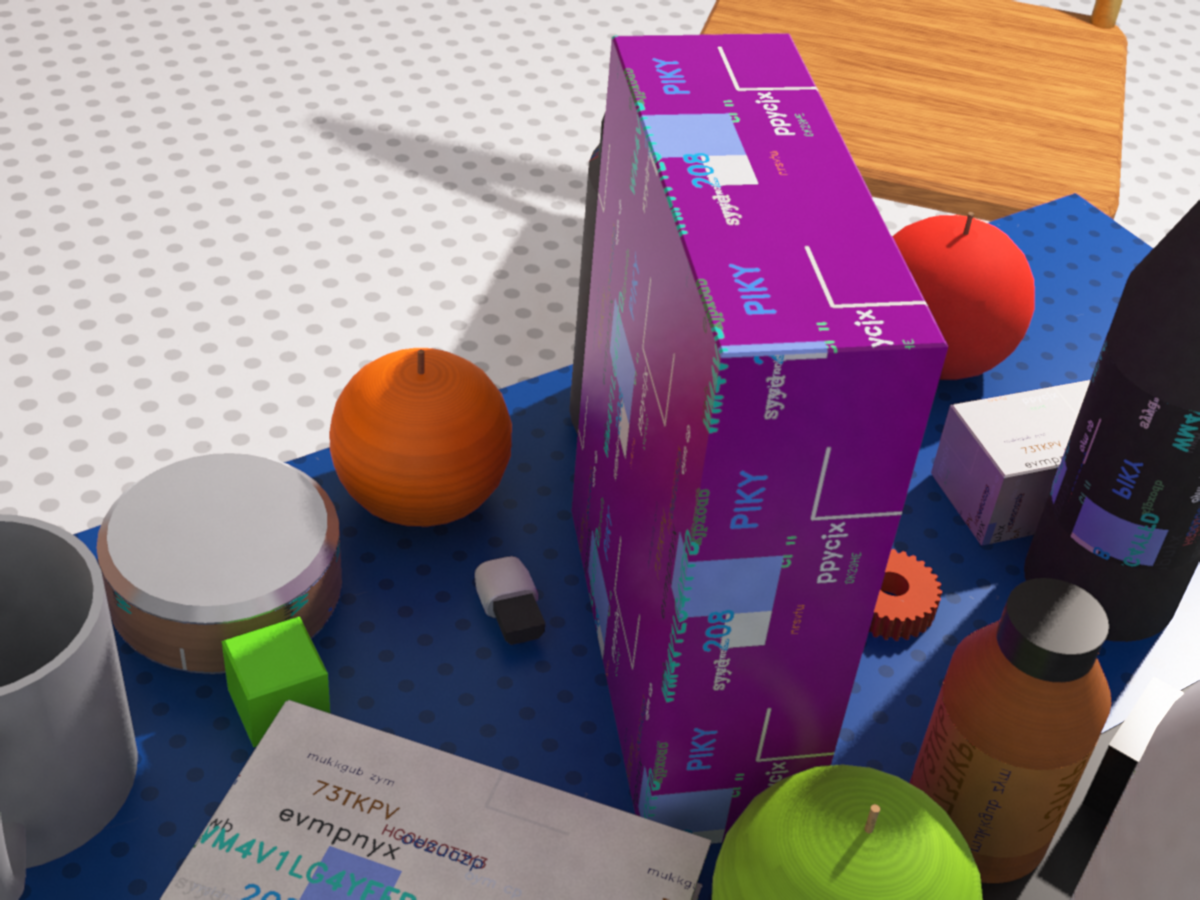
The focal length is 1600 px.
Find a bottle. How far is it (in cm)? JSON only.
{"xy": [1018, 725], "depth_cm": 47.6}
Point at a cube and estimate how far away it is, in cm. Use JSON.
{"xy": [274, 674], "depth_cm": 53.2}
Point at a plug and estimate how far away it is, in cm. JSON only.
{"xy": [510, 599], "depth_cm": 58.8}
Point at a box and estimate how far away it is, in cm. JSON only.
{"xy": [738, 419], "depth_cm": 39.8}
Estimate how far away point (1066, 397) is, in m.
0.653
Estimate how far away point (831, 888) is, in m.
0.439
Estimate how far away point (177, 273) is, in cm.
204.8
